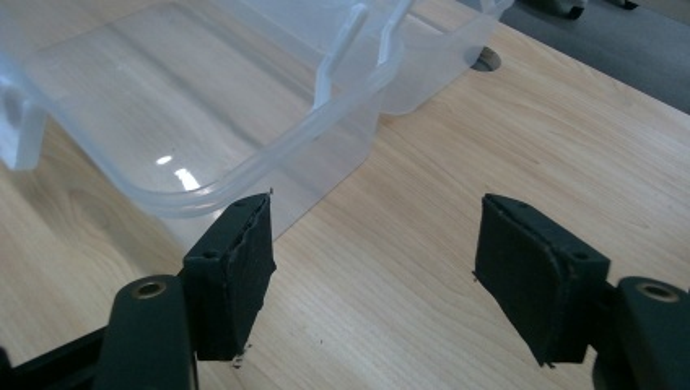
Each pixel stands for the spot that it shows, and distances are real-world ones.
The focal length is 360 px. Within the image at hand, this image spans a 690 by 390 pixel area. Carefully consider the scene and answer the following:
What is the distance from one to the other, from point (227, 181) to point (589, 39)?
6.741 feet

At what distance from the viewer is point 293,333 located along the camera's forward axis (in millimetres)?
221

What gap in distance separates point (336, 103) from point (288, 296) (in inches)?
5.04

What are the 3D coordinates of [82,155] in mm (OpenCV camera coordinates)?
(-208, -31, 279)

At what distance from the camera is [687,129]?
36.1 centimetres

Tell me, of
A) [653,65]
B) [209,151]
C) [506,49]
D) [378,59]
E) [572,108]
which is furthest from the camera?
[653,65]

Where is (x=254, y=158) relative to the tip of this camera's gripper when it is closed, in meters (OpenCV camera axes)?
(-0.052, -0.024, 0.059)

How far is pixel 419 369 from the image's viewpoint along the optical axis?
21.6cm

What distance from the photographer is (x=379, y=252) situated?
0.843ft

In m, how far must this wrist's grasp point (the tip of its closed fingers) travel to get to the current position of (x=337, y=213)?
0.159

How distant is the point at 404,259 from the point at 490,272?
6.41 inches

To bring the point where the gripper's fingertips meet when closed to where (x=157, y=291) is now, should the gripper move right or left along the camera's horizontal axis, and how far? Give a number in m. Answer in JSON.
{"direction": "left", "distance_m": 0.044}

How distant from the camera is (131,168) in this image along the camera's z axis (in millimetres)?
276

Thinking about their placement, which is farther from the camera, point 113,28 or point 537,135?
point 113,28

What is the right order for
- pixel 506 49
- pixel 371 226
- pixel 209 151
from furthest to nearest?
pixel 506 49 > pixel 209 151 > pixel 371 226

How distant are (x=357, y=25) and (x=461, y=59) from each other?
0.197m

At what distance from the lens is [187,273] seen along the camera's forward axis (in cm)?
6.8

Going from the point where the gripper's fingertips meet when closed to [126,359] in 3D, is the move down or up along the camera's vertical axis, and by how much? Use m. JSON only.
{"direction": "down", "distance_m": 0.018}

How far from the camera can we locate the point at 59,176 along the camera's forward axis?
267 millimetres

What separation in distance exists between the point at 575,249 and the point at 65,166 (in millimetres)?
332

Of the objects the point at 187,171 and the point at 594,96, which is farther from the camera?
the point at 594,96

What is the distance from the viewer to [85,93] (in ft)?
1.027

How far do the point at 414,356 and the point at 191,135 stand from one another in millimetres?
243

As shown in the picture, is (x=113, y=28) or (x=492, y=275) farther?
(x=113, y=28)

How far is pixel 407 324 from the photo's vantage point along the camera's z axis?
0.757 ft

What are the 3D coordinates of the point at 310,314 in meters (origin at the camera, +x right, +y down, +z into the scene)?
(-0.022, 0.078, 0.228)

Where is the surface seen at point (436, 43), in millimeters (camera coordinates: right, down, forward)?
(75, -122, 284)
